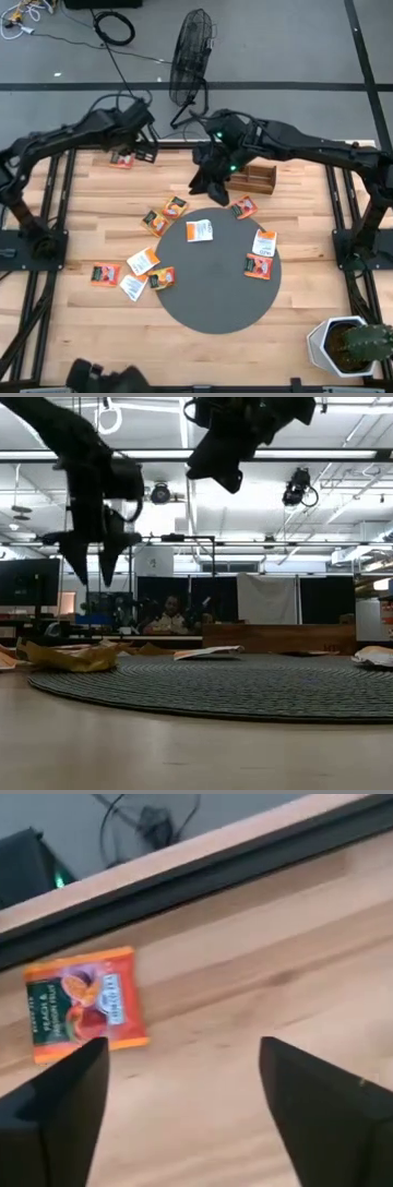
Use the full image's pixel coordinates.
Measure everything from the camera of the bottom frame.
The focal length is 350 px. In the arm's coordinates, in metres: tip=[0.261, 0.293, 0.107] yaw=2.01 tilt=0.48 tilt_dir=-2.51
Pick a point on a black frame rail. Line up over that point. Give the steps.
Black frame rail: at (261, 849)
Going straight down, the gripper lands at: (189, 1045)
Offset right in the picture ≈ 0.045 m
Offset up in the picture ≈ 0.118 m
Picture right, in the arm's axes = (cos(yaw), sin(yaw)) = (cos(2.01), sin(2.01)) = (-0.425, 0.905)
Picture up, in the arm's axes = (-sin(yaw), cos(yaw)) = (-0.905, -0.425)
Move = offset right × picture right + offset up × picture up = 0.045 × (-0.425, 0.905) + 0.118 × (-0.905, -0.425) = (-0.126, -0.009) m
New position = tip + move = (0.261, 0.293) + (-0.126, -0.009) = (0.135, 0.284) m
Distance to move = √((-0.126)² + (-0.009)²) = 0.126 m
Lined up to begin with (within 0.02 m)? 0.126 ≥ 0.02, so no
